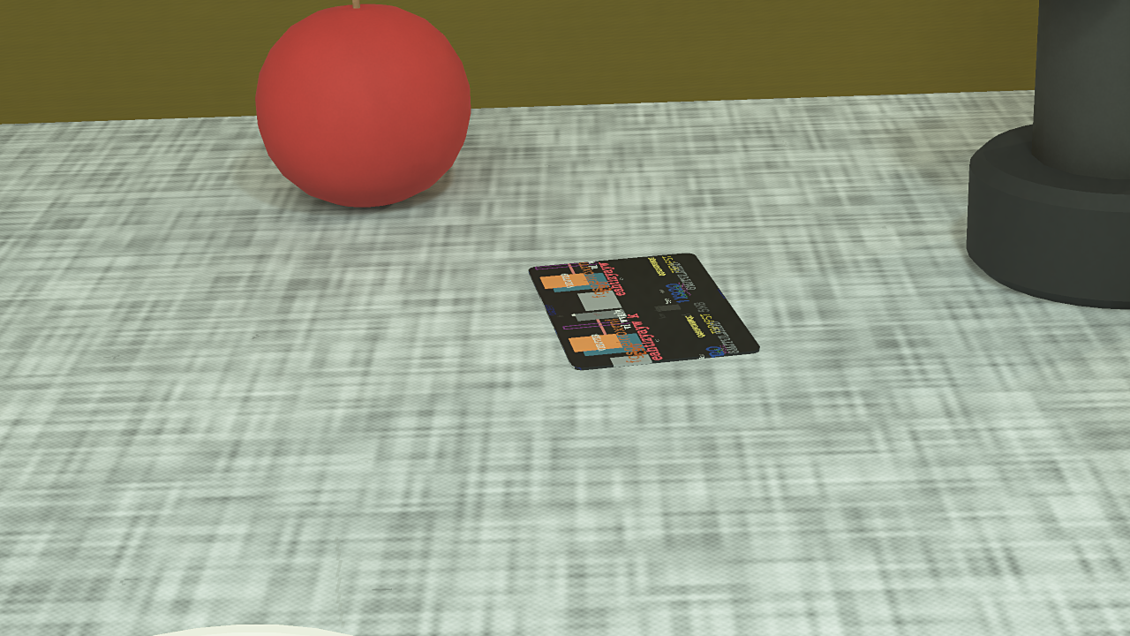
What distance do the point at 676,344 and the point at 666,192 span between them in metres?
0.145

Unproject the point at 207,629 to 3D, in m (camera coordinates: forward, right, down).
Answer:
(0.390, -0.070, 0.061)

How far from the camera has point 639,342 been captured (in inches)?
22.45

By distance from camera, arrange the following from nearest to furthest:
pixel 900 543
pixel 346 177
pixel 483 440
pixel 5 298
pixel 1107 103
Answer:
1. pixel 900 543
2. pixel 483 440
3. pixel 1107 103
4. pixel 5 298
5. pixel 346 177

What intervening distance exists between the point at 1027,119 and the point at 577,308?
0.849ft

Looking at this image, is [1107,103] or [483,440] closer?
[483,440]

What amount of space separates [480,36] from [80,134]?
35.0 cm

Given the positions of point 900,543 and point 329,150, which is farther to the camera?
point 329,150

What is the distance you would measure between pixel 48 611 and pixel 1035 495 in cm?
22.8

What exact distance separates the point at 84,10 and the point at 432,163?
0.494 meters

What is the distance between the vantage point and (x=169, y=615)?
1.424ft

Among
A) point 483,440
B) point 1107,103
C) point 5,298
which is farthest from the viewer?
point 5,298

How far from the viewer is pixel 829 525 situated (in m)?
0.463

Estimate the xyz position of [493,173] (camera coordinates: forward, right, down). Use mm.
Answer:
(732, -26, -53)

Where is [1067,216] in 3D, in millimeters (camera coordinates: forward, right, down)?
(575, 145, -29)

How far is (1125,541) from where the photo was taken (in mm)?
450

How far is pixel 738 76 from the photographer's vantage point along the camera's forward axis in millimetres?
1116

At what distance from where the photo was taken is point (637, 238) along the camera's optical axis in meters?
0.658

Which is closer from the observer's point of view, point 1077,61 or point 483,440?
point 483,440

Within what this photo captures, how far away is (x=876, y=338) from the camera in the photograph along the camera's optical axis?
56.8 centimetres

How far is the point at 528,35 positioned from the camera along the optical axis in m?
1.108

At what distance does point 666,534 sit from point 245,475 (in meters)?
0.110

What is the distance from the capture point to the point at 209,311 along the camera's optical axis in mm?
608
